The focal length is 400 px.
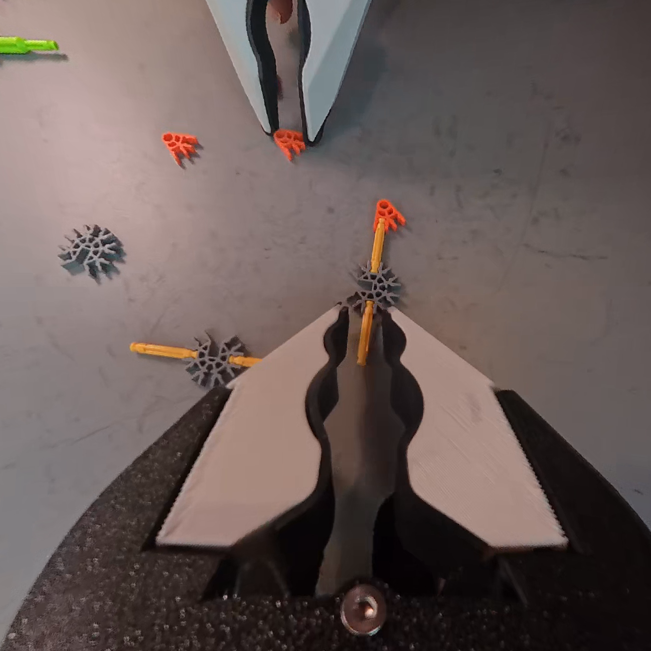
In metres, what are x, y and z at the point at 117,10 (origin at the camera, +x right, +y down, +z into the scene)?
(-0.099, -0.153, 0.226)

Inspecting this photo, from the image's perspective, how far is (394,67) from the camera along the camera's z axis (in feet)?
0.665

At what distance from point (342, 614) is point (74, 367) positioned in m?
0.152

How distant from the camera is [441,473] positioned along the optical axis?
7.1cm

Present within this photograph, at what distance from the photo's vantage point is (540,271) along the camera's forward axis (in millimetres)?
161

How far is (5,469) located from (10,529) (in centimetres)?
2.1

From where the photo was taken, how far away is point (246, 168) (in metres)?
0.190

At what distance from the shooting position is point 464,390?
0.303ft

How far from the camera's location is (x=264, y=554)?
0.063 meters

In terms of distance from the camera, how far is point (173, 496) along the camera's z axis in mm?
72

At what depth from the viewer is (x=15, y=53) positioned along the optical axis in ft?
0.716

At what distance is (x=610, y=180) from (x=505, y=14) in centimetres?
10.6

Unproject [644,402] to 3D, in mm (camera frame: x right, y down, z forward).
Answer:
(125, 30, 140)

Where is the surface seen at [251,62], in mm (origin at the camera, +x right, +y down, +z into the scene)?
(-26, -100, 168)

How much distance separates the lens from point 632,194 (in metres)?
0.169
